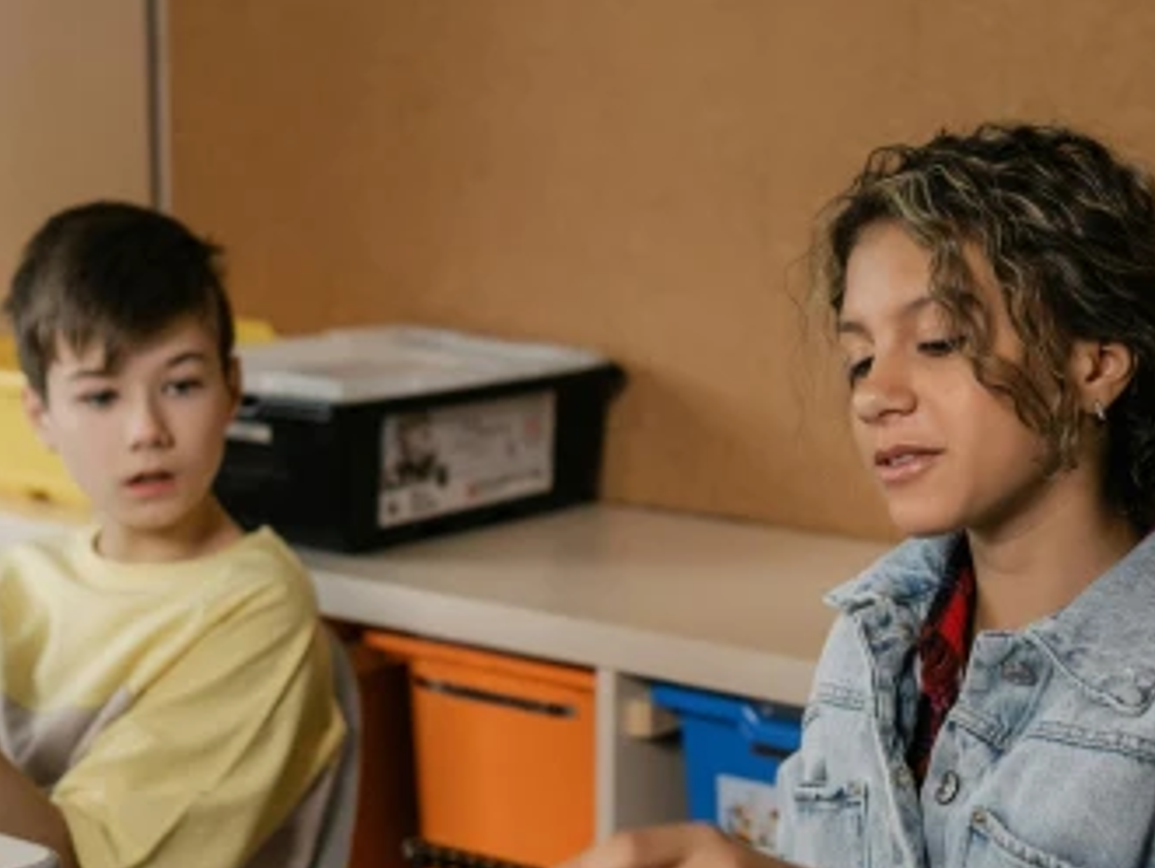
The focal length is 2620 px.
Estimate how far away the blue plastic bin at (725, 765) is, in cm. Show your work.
Edge pixels: (650, 696), (801, 725)
Physical size ≈ 13.1 cm
Size in the image = √((801 − 650)² + (725 − 696)²) = 154 px
Depth = focal length × physical size / size in the image = 2620 × 13.1 / 154 = 222.9 cm
